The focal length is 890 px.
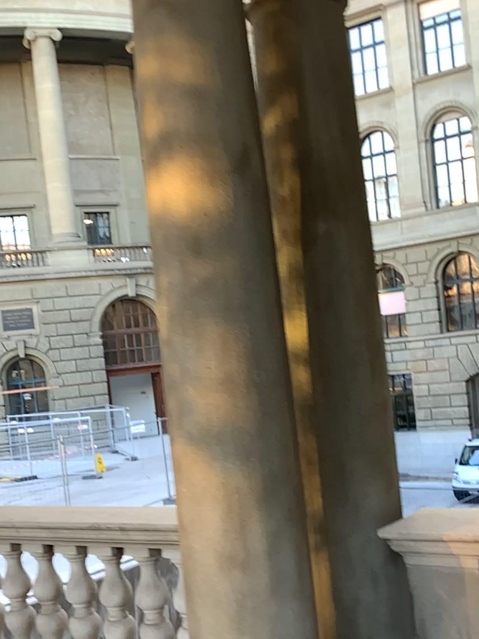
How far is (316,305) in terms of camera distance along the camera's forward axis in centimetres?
321

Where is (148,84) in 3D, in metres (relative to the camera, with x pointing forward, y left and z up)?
(2.73, 0.27, 0.70)

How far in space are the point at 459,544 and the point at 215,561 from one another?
84 cm

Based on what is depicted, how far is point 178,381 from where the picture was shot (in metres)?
2.67

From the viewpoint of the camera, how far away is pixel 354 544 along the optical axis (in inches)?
123

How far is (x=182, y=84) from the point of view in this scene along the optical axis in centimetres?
268

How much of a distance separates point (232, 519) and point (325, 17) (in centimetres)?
183

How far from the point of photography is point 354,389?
10.4 ft

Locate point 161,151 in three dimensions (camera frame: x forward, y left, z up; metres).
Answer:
(2.70, 0.23, 0.50)

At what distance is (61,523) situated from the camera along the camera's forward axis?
414cm

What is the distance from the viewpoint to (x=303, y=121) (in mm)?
3239

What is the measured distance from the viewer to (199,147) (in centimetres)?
268

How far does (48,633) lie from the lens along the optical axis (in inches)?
169

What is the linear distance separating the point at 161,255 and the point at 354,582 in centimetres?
137

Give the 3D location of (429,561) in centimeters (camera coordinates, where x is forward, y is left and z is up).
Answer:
(296, -65, -83)
